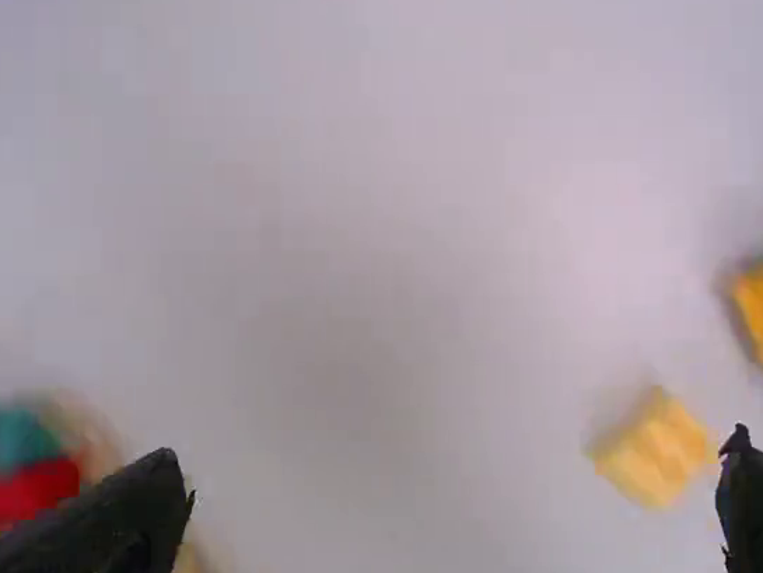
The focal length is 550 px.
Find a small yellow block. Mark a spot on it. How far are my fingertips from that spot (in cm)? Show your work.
Where the fingertips would meet: pixel (453, 477), depth ~ 9.5 cm
Small yellow block: pixel (654, 454), depth ~ 26.5 cm
Forward = object depth - fingertip depth = 26.5 - 9.5 = 17.0 cm
Right of the fingertips ~ 9.9 cm
Down from the fingertips ~ 5.1 cm
Distance = sqrt(forward**2 + right**2 + down**2) = sqrt(17.0**2 + 9.9**2 + 5.1**2) = 20.3 cm
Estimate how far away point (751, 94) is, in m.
0.254
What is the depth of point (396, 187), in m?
0.272
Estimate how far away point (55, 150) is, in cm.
28.9
